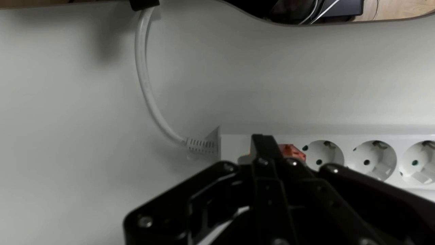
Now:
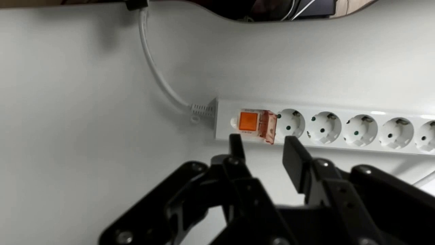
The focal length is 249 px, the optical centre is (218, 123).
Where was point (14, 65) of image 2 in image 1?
out of view
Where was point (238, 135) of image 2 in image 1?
on the gripper
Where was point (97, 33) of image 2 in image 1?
[91, 40]
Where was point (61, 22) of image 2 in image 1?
[46, 26]
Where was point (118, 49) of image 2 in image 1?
[119, 60]
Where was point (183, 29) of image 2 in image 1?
[202, 34]
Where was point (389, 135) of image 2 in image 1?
out of view
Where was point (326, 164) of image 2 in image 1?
on the gripper
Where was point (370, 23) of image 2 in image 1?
out of view
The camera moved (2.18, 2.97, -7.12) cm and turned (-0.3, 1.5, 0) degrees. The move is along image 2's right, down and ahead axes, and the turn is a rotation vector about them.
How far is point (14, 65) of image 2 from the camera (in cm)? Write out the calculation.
In image 1: out of view, so can't triangulate
Depth by eye ≈ 30.7 cm
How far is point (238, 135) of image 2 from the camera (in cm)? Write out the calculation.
In image 1: it moves with the camera, so can't triangulate
Depth by eye ≈ 16.4 cm
